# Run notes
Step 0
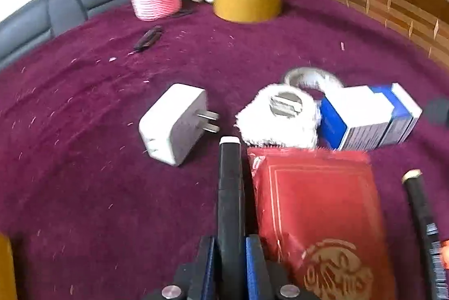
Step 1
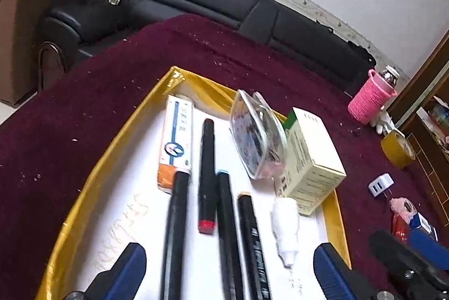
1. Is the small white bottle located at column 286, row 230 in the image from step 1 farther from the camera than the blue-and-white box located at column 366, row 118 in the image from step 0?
Yep
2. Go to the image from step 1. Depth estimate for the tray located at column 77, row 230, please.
About 13.0 cm
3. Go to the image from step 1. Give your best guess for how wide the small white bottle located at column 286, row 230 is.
About 2.4 cm
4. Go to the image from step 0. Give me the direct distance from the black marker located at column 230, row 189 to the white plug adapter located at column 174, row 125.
About 5.5 cm
